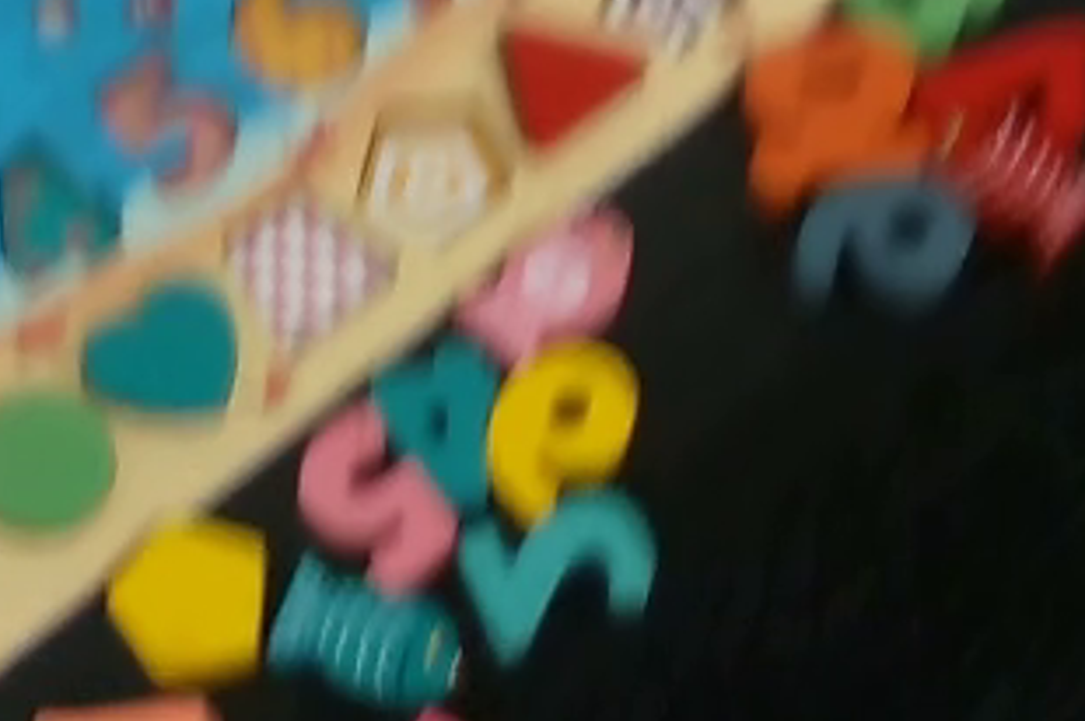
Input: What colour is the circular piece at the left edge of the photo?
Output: Green.
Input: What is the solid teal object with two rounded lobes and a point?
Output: It is a heart-shaped puzzle piece.
Input: Does a 7 centimeters opening suffice to grasp the small flat yellow pentagon seen at (190, 596) across its width?
Output: yes
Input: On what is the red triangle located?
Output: On the wooden board.
